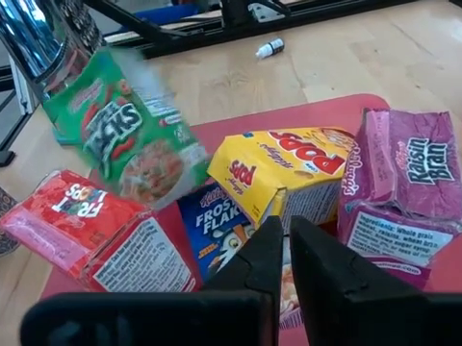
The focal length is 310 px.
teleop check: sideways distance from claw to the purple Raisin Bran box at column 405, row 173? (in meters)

0.054 m right or so.

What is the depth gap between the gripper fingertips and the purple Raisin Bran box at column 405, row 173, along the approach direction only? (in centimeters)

2.8 cm or so.

